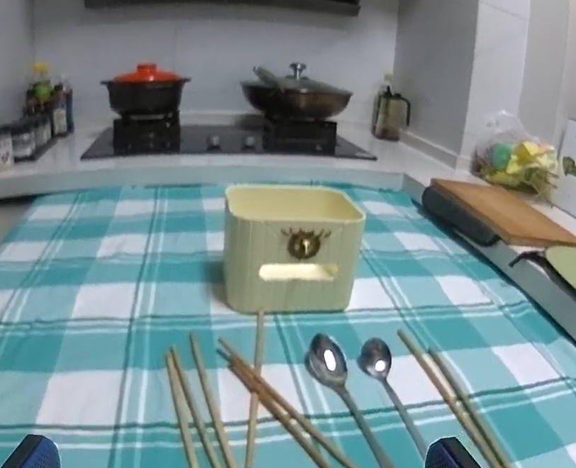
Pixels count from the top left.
> Tell me which of the surface at <272, 247> and the surface at <451, 147> sits nearer to the lens.
the surface at <272, 247>
> Could you work out the distance between the surface at <372, 221> and the surface at <451, 147>?
About 53.9 centimetres, straight-line.
> Estimate the distance between the camera and the surface at <174, 425>.
Approximately 34.8 centimetres.
> Depth to the surface at <84, 193>, please.
Its depth is about 88.5 centimetres.
> How far off is the surface at <476, 71> from whoever took this picture?
I'd estimate 109.2 centimetres.
